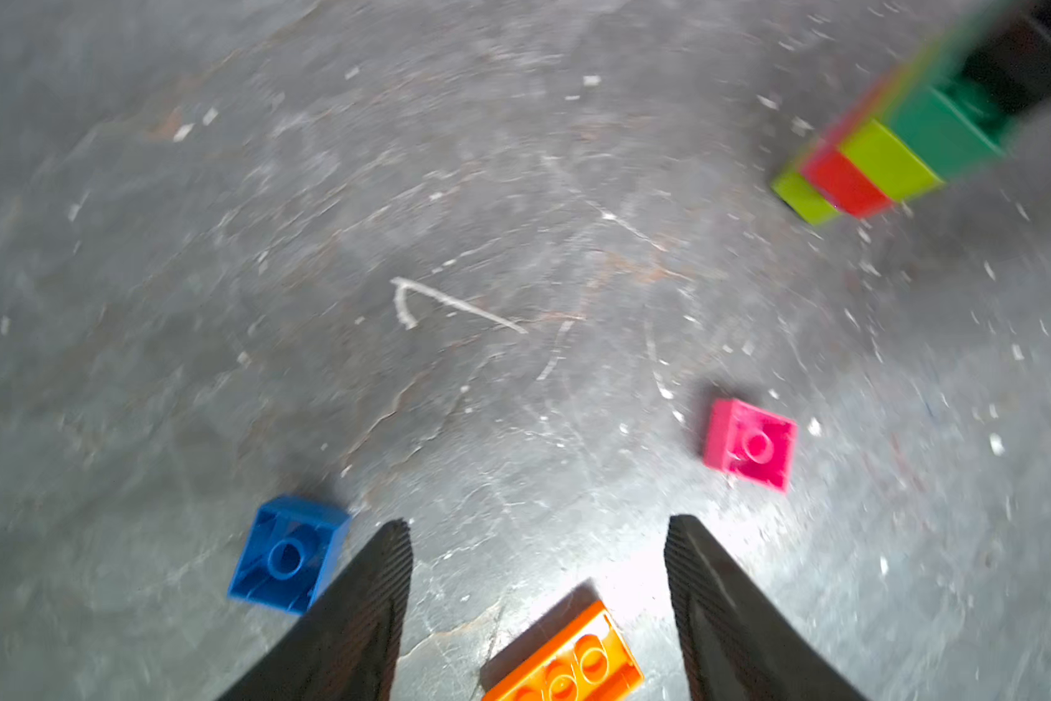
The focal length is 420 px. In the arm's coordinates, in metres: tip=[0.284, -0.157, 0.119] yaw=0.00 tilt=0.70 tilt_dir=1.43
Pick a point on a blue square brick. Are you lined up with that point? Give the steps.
Blue square brick: pixel (290, 556)
Going straight down, the gripper lands at: (513, 478)
Offset right in the image ≈ -0.090 m
Offset up in the image ≈ -0.024 m
Image right, in the arm's axes = (cos(yaw), sin(yaw)) = (cos(0.00), sin(0.00)) = (1.000, 0.000)
Image up, in the arm's axes = (-sin(yaw), cos(yaw)) = (0.000, 1.000)
Move = offset right * image right + offset up * image up = -0.090 * (1.000, 0.000) + (-0.024) * (0.000, 1.000) = (-0.090, -0.024) m
Target = tip + move = (0.284, -0.157) + (-0.090, -0.024) = (0.194, -0.181) m
Distance to move = sqrt((-0.090)^2 + (-0.024)^2) = 0.093 m
Lined up (within 0.02 m)? 0.093 >= 0.02, so no
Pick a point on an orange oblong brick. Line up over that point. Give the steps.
Orange oblong brick: pixel (564, 658)
Going straight down, the gripper lands at: (513, 478)
Offset right in the image ≈ 0.023 m
Offset up in the image ≈ -0.069 m
Image right, in the arm's axes = (cos(yaw), sin(yaw)) = (cos(0.00), sin(0.00)) = (1.000, 0.000)
Image up, in the arm's axes = (-sin(yaw), cos(yaw)) = (0.000, 1.000)
Move = offset right * image right + offset up * image up = 0.023 * (1.000, 0.000) + (-0.069) * (0.000, 1.000) = (0.023, -0.069) m
Target = tip + move = (0.284, -0.157) + (0.023, -0.069) = (0.307, -0.226) m
Distance to move = sqrt(0.023^2 + (-0.069)^2) = 0.073 m
Lined up before the move (within 0.02 m)? 0.073 >= 0.02, so no
